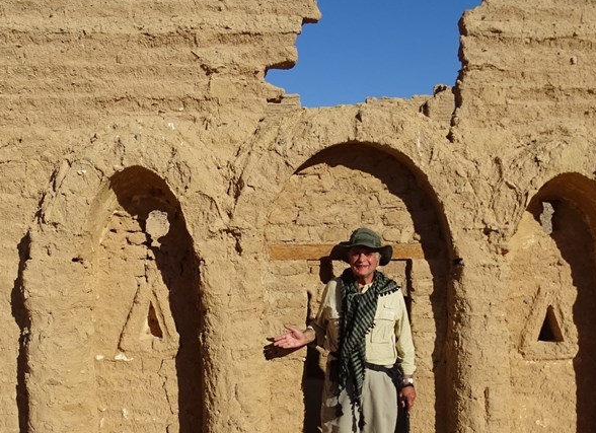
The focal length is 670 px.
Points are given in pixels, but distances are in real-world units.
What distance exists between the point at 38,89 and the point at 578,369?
429 cm

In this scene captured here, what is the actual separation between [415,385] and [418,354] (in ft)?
0.72

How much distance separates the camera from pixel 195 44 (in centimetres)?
466

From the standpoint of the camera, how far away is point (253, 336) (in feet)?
14.4

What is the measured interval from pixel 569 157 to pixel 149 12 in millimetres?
3016

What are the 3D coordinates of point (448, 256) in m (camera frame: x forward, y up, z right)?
(4.61, -0.28, 1.04)

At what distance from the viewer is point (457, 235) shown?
449 cm

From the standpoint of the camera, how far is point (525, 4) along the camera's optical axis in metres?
4.79

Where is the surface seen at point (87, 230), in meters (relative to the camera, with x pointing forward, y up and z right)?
(4.47, -0.10, -1.41)

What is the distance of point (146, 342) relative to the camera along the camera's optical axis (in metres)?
4.63

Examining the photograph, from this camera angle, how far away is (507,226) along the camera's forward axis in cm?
451

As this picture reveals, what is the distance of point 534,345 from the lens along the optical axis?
15.4 ft

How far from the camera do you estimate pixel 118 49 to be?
4644mm

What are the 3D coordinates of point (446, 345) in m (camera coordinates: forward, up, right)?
(4.56, -0.89, 1.03)

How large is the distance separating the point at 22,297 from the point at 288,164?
1969 mm

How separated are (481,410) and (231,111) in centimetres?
263

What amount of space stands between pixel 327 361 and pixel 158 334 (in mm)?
1240

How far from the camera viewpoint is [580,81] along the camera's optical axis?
4762 millimetres
